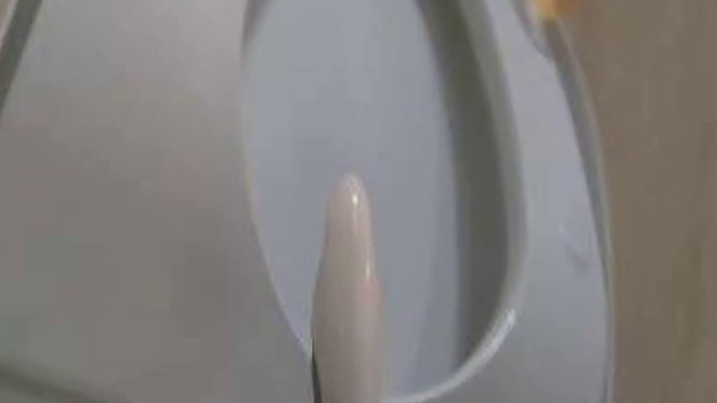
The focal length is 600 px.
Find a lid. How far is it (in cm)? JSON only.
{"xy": [135, 211], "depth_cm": 25.5}
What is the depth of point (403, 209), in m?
0.413
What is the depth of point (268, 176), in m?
0.361
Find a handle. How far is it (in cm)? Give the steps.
Position in the image: (346, 307)
Opposite edges: (313, 345), (381, 345)
Size in pixels = 381 - 313 = 68 px
Real size: about 2.2 cm
Distance = focal length * real size / size in pixels = 600 * 2.2 / 68 = 19.4 cm
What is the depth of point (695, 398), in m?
0.635
